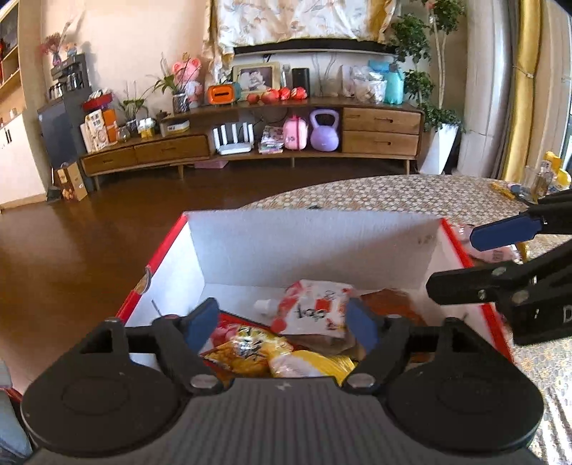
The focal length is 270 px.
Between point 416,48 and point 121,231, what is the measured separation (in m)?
2.113

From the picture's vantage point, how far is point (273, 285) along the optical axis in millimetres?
318

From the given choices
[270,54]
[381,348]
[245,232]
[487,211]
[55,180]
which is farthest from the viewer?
[55,180]

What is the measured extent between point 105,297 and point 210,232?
1.049 meters

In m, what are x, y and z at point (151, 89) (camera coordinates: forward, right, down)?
(1.646, -1.013, -1.141)

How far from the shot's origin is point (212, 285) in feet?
1.079

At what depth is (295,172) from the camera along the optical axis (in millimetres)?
1738

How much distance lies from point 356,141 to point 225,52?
1.016 m

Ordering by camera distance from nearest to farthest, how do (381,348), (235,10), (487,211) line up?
1. (381,348)
2. (487,211)
3. (235,10)

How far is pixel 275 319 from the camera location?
26.8 centimetres

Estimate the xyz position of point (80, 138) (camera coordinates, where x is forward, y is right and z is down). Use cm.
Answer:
(160.3, -165.4, -81.5)

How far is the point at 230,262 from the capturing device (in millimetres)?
306

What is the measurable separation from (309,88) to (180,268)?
168.1cm

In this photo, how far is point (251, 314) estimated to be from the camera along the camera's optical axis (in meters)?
0.292

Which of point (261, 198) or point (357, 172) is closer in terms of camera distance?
point (261, 198)

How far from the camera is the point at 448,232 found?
22.8 centimetres

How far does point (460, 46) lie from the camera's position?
3.766 feet

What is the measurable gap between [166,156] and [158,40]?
92.9 centimetres

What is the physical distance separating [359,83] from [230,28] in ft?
2.934

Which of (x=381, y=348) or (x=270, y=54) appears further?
(x=270, y=54)

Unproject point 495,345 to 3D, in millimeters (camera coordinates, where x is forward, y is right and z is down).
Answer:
(128, 144, 73)

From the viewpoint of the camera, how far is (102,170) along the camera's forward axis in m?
1.716

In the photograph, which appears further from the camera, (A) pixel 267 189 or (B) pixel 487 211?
(A) pixel 267 189
